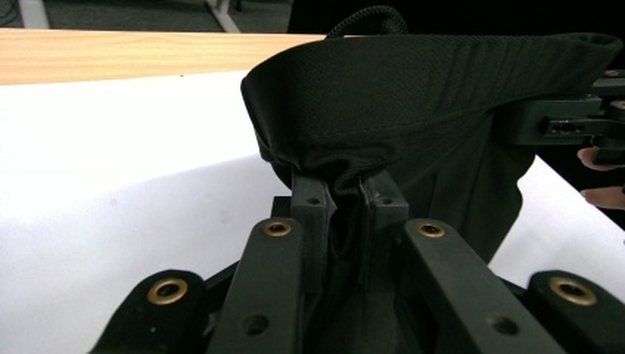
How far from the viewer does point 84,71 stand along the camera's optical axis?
0.27 meters

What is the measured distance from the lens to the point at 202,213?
0.662ft

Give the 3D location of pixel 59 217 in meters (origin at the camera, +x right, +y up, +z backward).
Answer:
(-0.136, -0.022, -0.170)

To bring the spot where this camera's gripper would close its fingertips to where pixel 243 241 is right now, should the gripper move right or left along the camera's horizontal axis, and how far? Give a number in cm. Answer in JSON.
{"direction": "left", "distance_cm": 5.2}

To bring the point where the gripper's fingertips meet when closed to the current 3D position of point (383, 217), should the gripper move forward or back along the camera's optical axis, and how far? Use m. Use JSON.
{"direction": "back", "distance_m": 0.030}

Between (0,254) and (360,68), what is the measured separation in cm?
18.6

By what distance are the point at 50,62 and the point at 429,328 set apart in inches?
12.99

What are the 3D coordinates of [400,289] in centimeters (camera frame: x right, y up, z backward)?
(2.2, -2.8, -7.9)

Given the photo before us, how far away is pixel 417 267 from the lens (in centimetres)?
6.7

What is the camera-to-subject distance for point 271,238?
7.2 cm

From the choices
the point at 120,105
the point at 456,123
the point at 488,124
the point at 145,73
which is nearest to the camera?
the point at 456,123

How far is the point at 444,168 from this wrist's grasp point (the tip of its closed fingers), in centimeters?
6.7

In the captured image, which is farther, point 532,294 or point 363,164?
point 363,164

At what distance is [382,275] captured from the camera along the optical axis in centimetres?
8.8

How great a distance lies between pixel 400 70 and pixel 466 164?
9.0 cm

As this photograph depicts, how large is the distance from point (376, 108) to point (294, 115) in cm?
2.4

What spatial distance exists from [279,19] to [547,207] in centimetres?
179.5

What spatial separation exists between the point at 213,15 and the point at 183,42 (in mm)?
1456

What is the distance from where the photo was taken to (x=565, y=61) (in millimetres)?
134

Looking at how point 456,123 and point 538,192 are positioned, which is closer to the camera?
point 456,123

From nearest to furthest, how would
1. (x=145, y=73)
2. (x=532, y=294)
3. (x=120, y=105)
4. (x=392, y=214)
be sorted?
(x=532, y=294)
(x=392, y=214)
(x=120, y=105)
(x=145, y=73)

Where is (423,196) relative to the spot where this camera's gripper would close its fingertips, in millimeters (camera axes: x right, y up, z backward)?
(43, -2, -37)

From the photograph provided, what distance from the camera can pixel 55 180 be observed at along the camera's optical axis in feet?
0.60

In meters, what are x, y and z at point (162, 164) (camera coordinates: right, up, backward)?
(-0.100, 0.008, -0.214)

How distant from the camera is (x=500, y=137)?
161mm

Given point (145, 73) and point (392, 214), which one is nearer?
point (392, 214)

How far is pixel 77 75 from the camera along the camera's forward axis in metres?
0.26
